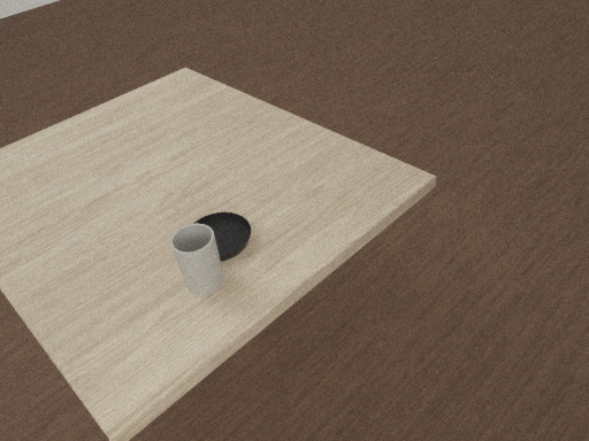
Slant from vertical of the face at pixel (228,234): 90°
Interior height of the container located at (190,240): 9.5 centimetres
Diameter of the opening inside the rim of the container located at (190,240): 6.0 centimetres
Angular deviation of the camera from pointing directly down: 49°
